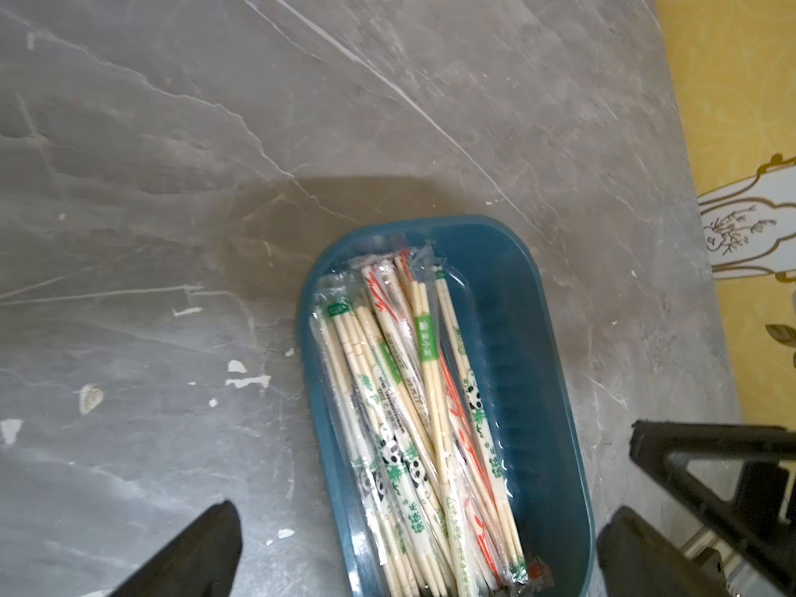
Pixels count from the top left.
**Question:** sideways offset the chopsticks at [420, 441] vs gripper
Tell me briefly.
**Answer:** About 0.5 cm right.

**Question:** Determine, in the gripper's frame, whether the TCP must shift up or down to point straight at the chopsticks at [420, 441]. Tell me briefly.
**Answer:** Move down.

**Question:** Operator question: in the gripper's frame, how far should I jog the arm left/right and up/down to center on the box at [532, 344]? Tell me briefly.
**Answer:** It's 8.4 cm right and 5.2 cm down.

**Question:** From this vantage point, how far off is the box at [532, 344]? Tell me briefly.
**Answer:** Close to 26.7 cm.

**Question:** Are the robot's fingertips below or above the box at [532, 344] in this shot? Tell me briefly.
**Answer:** In the shot, the robot's fingertips are below the box at [532, 344].

